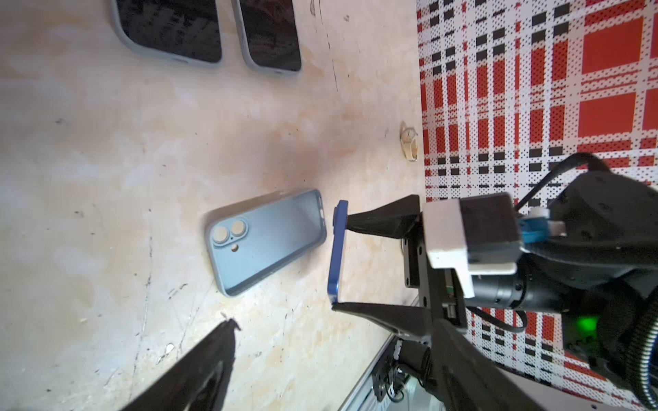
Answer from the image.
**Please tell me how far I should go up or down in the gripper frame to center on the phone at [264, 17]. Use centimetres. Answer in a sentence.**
It's 14.1 cm up.

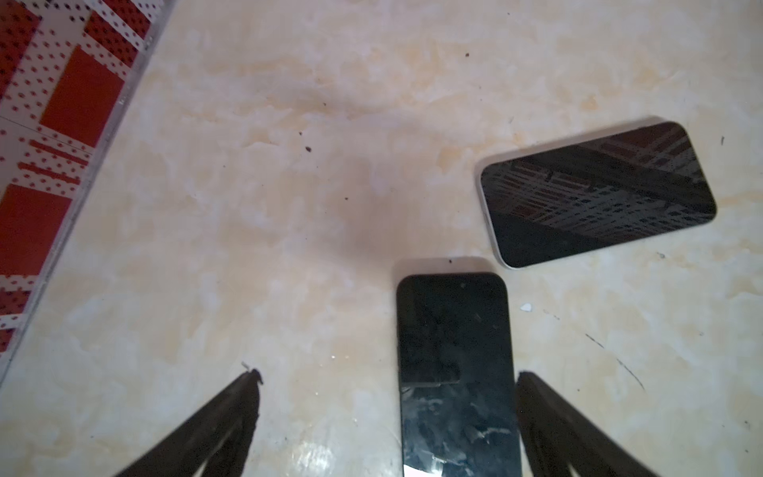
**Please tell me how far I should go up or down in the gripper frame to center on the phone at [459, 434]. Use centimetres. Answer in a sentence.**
It's 9.0 cm down.

